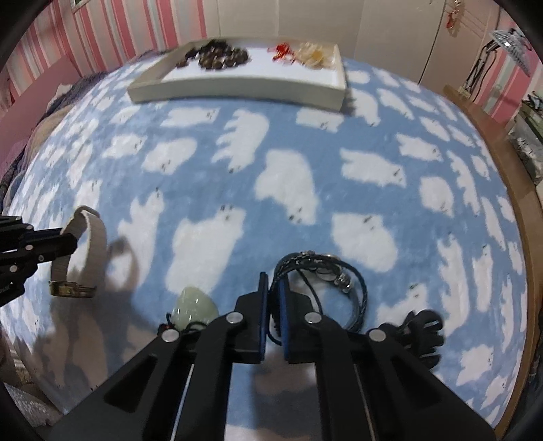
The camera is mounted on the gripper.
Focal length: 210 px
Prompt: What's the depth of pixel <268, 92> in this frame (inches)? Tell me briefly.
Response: Pixel <268, 92> appears at a camera distance of 9 in.

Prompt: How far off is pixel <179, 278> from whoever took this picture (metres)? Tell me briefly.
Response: Pixel <179, 278> appears at a camera distance of 0.14 m.

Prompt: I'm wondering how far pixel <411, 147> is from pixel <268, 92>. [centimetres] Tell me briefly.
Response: The straight-line distance between pixel <268, 92> and pixel <411, 147> is 19 cm.

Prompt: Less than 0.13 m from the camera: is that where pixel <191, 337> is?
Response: Yes

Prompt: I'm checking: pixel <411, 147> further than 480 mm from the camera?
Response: No

